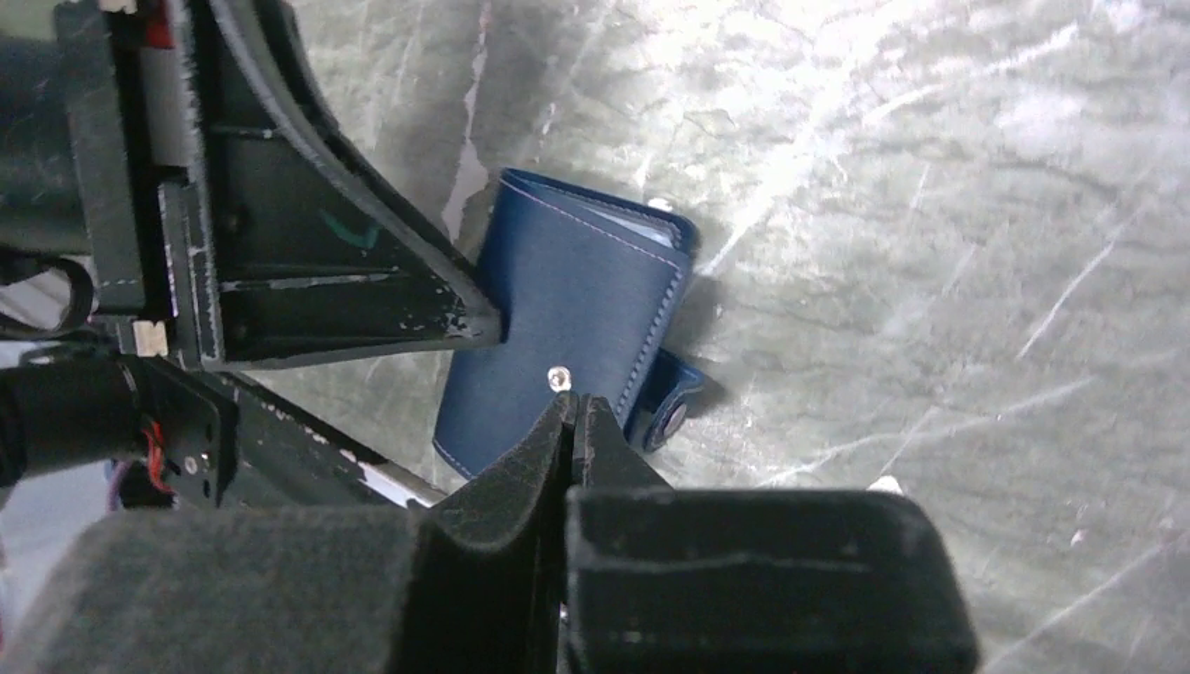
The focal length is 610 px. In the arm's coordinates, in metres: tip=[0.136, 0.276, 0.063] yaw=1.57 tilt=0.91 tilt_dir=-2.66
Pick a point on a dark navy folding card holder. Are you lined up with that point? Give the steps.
Dark navy folding card holder: pixel (588, 253)
Spot straight below the gripper: (646, 388)
Offset right in the picture ~ -0.019 m
Offset up in the picture ~ 0.040 m
Picture right, in the arm's axes = (cos(yaw), sin(yaw)) = (cos(1.57), sin(1.57)) = (0.001, 1.000)
Picture up, in the arm's axes = (-sin(yaw), cos(yaw)) = (-1.000, 0.001)
Move = offset right * picture right + offset up * picture up = -0.019 * (0.001, 1.000) + 0.040 * (-1.000, 0.001) = (-0.040, -0.019) m
Target = tip + move = (0.136, 0.276) + (-0.040, -0.019) = (0.096, 0.257) m
Distance to move = sqrt((-0.040)**2 + (-0.019)**2) = 0.044 m
Lined up (within 0.02 m)? 0.044 >= 0.02, so no
